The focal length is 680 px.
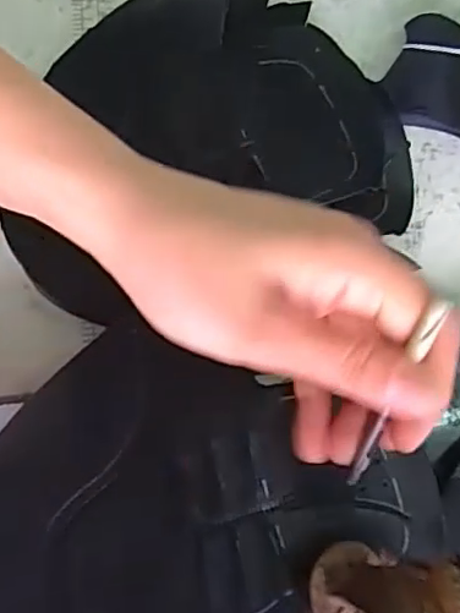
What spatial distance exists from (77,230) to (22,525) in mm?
124

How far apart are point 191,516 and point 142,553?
0.076 ft

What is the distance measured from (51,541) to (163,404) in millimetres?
67

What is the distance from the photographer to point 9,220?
304 millimetres

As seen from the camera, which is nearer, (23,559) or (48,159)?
(48,159)

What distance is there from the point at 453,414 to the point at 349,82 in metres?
0.18

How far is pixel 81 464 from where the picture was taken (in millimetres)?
289

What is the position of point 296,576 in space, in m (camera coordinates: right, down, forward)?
(0.026, 0.104, 0.277)

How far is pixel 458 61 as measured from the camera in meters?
0.34

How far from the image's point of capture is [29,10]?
1.228ft

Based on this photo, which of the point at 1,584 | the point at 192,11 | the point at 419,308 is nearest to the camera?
the point at 419,308

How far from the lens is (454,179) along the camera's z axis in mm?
362

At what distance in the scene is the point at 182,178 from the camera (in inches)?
9.24

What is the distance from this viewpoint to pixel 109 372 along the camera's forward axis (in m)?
0.29

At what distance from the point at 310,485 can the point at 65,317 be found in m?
0.15

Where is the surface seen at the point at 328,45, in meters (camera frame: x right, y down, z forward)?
(0.053, -0.141, 0.355)

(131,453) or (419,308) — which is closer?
(419,308)

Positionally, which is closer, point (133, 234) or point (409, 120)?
point (133, 234)

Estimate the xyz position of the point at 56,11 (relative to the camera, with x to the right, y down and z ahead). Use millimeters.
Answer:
(-99, -168, 375)

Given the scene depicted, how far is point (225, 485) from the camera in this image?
0.931ft

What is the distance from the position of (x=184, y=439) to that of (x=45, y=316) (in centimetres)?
11.0

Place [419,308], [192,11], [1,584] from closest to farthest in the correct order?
[419,308] → [1,584] → [192,11]

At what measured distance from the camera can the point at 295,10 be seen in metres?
0.37
